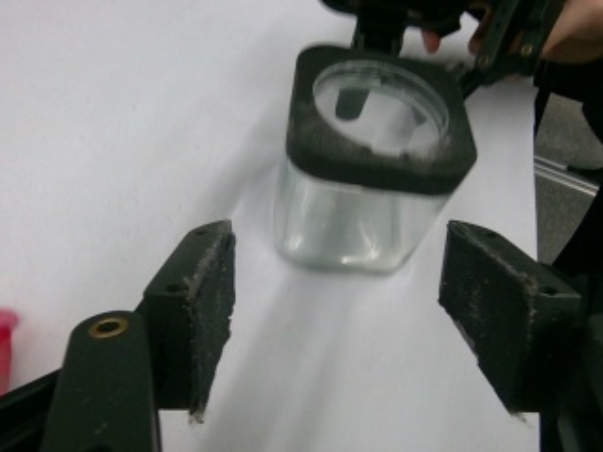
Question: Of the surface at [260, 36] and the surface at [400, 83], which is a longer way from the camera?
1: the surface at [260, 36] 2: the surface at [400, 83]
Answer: 1: the surface at [260, 36]

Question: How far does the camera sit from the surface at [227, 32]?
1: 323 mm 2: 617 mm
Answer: 1: 323 mm

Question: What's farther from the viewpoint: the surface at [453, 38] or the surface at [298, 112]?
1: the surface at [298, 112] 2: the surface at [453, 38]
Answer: 2: the surface at [453, 38]

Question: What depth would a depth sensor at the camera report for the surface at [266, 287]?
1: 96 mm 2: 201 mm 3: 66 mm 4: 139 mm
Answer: 2: 201 mm

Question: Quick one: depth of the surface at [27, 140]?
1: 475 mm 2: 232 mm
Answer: 2: 232 mm

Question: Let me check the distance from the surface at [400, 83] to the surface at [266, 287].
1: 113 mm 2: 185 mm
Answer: 1: 113 mm

